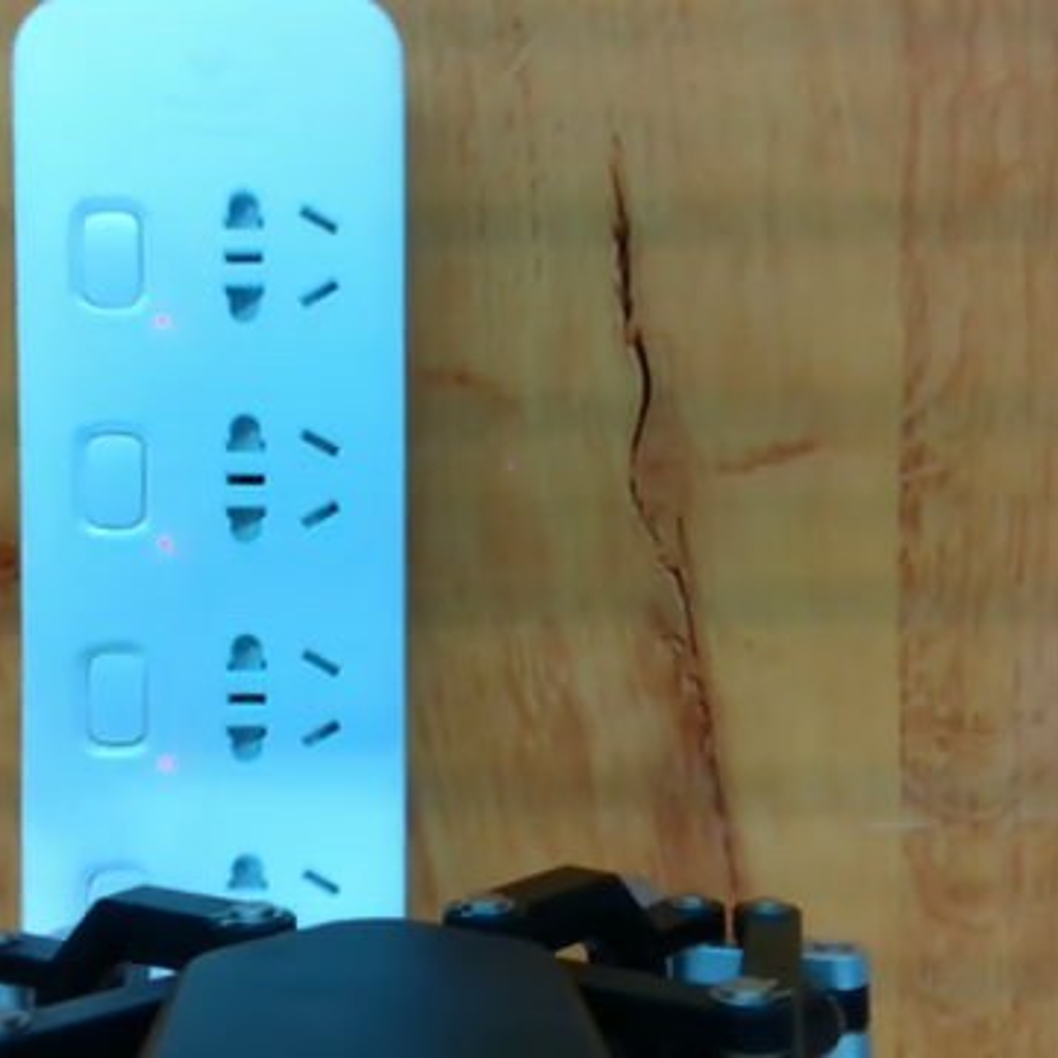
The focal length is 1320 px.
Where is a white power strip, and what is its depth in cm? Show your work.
Location: (207, 107)
Edge pixels: (22, 467), (404, 467)
Size in the image = 404 - 22 = 382 px
Real size ≈ 7.3 cm
Distance = focal length * real size / size in the image = 1320 * 7.3 / 382 = 25.2 cm
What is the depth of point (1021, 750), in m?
0.283
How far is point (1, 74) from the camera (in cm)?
28.0
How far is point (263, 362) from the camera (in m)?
0.252
